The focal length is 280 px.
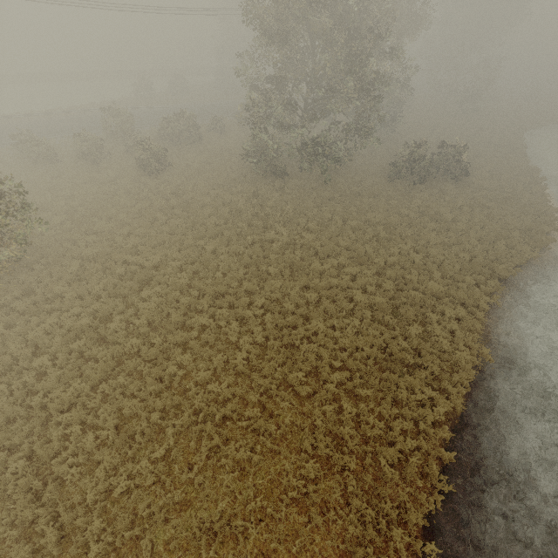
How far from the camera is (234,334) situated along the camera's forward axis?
12.8 m

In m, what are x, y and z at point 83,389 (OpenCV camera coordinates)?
(-7.50, 4.23, 10.70)

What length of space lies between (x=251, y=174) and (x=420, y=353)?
19703mm

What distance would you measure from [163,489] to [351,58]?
24273mm

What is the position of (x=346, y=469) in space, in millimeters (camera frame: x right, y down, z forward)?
(2263, 6380, 9344)

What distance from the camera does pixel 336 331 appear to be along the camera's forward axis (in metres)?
12.9

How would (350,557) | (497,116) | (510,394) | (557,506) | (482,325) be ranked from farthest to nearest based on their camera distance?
(497,116)
(482,325)
(510,394)
(557,506)
(350,557)

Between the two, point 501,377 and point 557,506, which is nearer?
point 557,506

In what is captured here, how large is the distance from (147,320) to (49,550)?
7.87 m

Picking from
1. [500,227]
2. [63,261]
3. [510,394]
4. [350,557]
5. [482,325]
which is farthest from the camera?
[500,227]

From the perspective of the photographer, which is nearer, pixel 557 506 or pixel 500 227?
pixel 557 506

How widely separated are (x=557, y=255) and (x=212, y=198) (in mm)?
24537

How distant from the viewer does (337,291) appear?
14.8 metres

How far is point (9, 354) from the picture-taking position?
11.7m

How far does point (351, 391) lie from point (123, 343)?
10029mm

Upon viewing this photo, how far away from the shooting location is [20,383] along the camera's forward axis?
1078 centimetres

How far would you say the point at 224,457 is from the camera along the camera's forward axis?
948 cm

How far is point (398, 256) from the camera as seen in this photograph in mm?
17406

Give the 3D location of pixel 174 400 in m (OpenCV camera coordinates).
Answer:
(-3.93, 4.58, 10.52)

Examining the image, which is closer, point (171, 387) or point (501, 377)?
point (171, 387)
